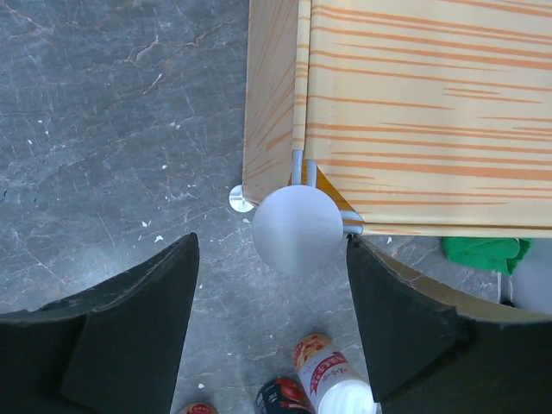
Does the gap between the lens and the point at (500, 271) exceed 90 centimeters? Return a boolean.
false

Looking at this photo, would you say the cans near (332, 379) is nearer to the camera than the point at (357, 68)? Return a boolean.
false

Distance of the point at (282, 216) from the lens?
13 centimeters

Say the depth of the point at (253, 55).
37 centimeters

